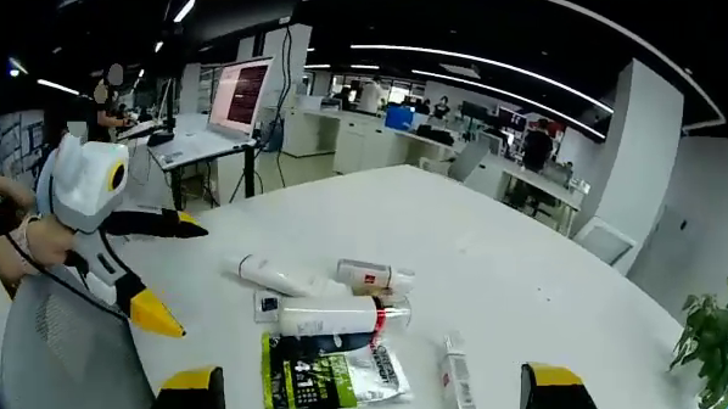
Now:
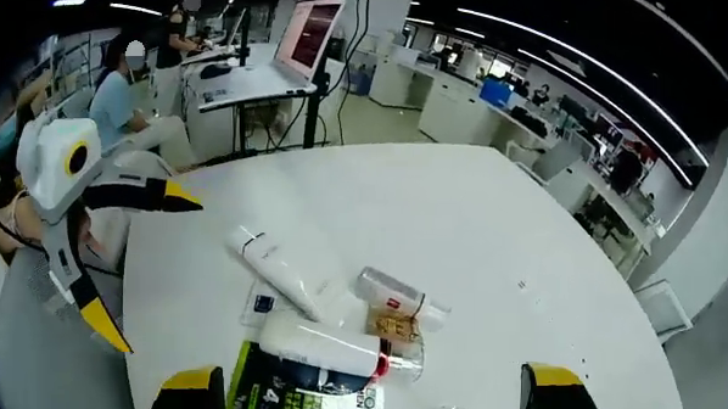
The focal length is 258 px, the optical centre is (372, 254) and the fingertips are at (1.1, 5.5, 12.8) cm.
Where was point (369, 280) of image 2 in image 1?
[346, 267]
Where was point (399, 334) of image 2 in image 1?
[383, 294]
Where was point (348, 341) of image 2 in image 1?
[349, 308]
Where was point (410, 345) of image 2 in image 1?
[395, 298]
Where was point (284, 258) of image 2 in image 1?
[275, 267]
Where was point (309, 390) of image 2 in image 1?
[331, 352]
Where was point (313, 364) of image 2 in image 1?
[326, 333]
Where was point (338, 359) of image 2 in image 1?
[346, 322]
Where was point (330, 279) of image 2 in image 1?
[315, 276]
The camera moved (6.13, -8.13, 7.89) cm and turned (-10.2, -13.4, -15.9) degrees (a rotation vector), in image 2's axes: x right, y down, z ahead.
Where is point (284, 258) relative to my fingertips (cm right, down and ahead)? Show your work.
In image 1: (275, 267)
Lens distortion: small
With the camera's turn undone = (275, 267) rotated by (10.2, 13.4, 15.9) degrees = (344, 204)
Disparity in x = 344 − 284 = 60 px
Pixels from centre = 344 − 372 = -28 px
Depth = (focal length × move right − pixels from centre × move ahead) / disparity = (258 × 6.13 − (-28) × 7.89) / 60 = (1581.54 − (-220.92)) / 60 = 1802.46 / 60 = 30.0 cm
Right of the camera ≈ -10.7 cm
Down from the camera ≈ 0.5 cm
From the fingertips = (right, down, depth) − fingertips = (-10.7, 0.5, 30.0) − (1.1, 5.5, 12.8) = (-11.8, -5.0, 17.2) cm
Between the fingers? no
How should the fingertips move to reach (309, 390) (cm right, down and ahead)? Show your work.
In image 1: (331, 352)
Lens distortion: too large to triangulate
Estimated depth ≈ 22.7 cm
Right of the camera ≈ -6.2 cm
Down from the camera ≈ 13.5 cm
From the fingertips = (right, down, depth) − fingertips = (-6.2, 13.5, 22.7) − (1.1, 5.5, 12.8) = (-7.3, 8.0, 9.9) cm
Between the fingers? no
